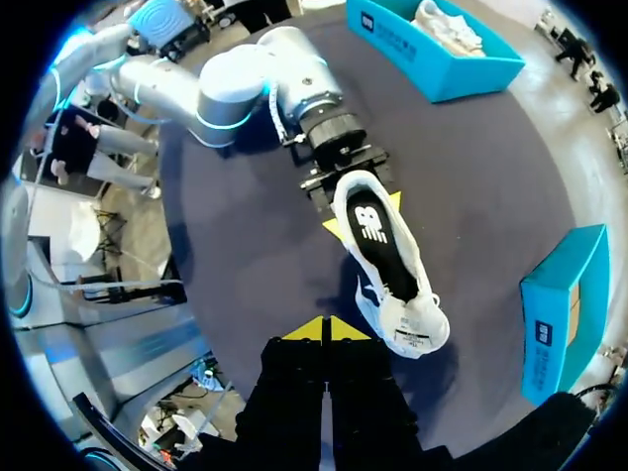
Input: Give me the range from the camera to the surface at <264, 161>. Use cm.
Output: 36.9 centimeters.
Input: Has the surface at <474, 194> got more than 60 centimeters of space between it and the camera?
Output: Nope.
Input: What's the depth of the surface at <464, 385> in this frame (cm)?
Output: 25.9 centimeters.
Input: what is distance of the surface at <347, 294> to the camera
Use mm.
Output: 323 millimeters.
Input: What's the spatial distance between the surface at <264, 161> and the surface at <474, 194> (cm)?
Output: 39.6 centimeters.
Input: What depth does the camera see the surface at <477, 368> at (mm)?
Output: 257 millimeters.
